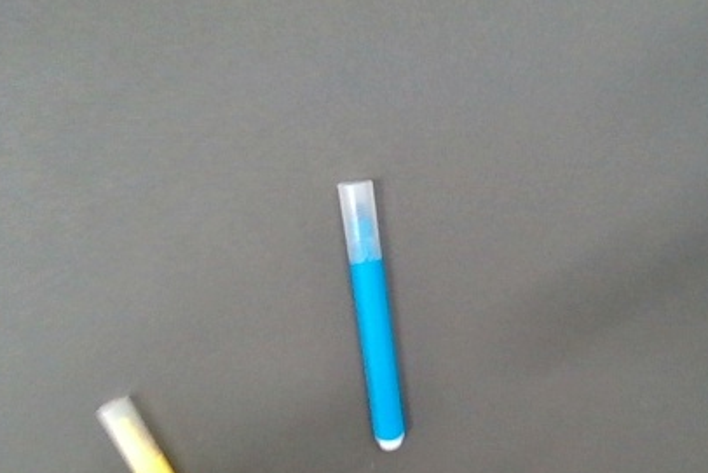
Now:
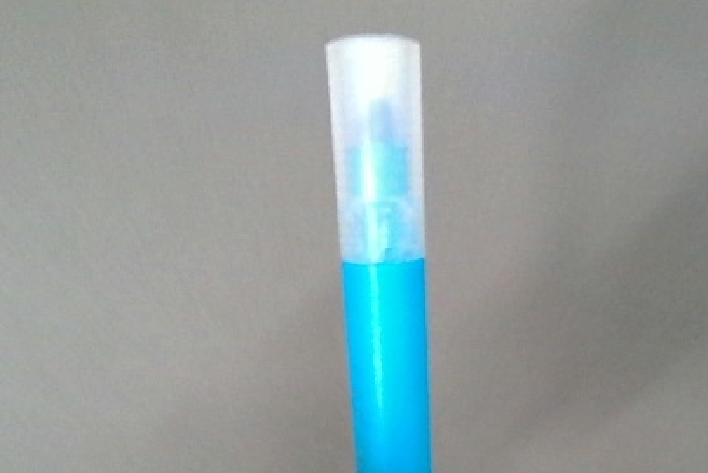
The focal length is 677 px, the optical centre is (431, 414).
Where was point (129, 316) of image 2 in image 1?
[232, 34]
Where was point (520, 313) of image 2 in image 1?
[552, 100]
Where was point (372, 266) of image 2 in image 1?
moved
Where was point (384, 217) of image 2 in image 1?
moved
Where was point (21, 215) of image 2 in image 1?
out of view
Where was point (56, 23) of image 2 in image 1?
out of view
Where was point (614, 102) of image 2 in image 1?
out of view
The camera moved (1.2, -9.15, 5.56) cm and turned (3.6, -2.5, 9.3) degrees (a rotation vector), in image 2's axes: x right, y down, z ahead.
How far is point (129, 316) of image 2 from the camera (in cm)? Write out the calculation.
In image 1: (232, 34)
Lens distortion: small
Corrected for the turn = (232, 34) rotated by (-3.6, 2.5, -9.3) degrees = (217, 125)
Disparity in y = 125 − 316 = -191 px
Pixels from centre = 125 − 414 = -289 px
Depth = (focal length × move down − pixels from centre × move ahead) ÷ disparity = (677 × (-9.15) − (-289) × 5.56) ÷ (-191) = (-6194.55 − (-1606.84)) ÷ (-191) = -4587.71 ÷ (-191) = 24.0 cm
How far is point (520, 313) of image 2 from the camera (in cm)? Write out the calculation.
In image 1: (552, 100)
Lens distortion: small
Corrected for the turn = (552, 100) rotated by (-3.6, 2.5, -9.3) degrees = (531, 131)
Disparity in y = 131 − 313 = -182 px
Pixels from centre = 131 − 414 = -283 px
Depth = (focal length × move down − pixels from centre × move ahead) ÷ disparity = (677 × (-9.15) − (-283) × 5.56) ÷ (-182) = (-6194.55 − (-1573.48)) ÷ (-182) = -4621.07 ÷ (-182) = 25.4 cm
